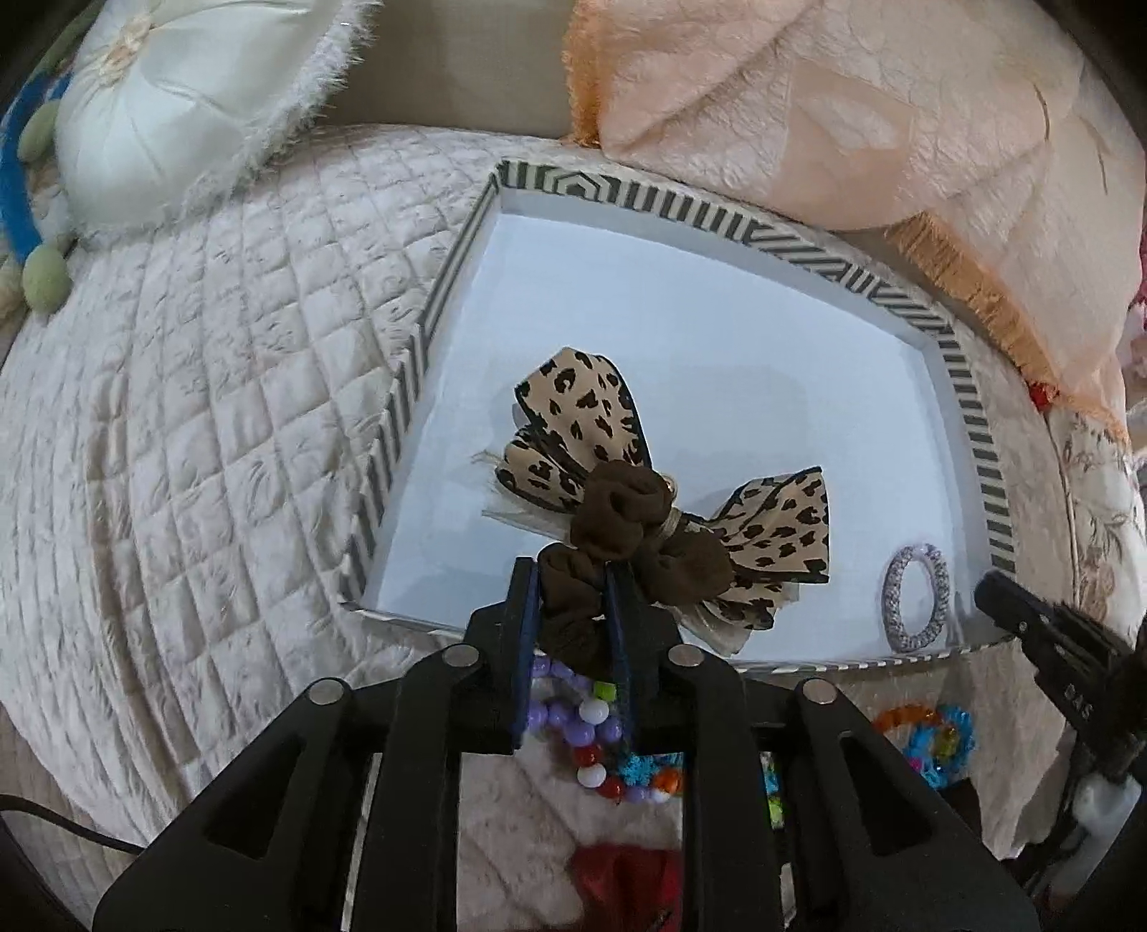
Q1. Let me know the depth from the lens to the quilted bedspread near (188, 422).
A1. 155 millimetres.

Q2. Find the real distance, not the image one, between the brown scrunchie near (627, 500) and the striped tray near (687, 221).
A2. 183 millimetres.

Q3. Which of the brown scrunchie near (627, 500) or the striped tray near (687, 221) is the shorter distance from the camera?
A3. The brown scrunchie.

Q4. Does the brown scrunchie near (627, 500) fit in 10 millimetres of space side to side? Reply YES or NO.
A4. NO.

